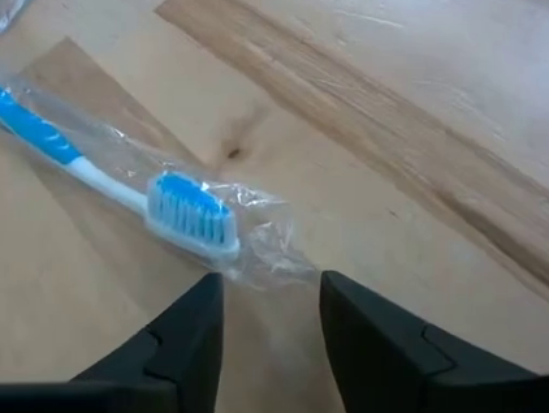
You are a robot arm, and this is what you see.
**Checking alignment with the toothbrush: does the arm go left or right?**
Left, judging by the image.

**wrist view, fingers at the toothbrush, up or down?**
Shift up.

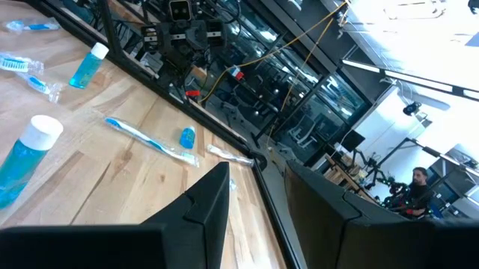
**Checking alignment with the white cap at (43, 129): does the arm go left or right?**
Left, judging by the image.

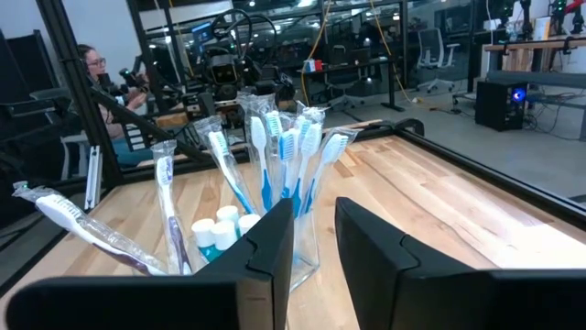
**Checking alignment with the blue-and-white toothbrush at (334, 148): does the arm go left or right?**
Right, judging by the image.

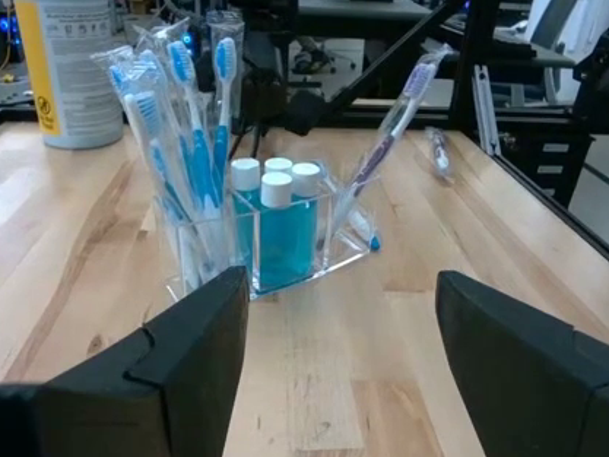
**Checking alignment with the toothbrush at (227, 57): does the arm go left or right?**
Left, judging by the image.

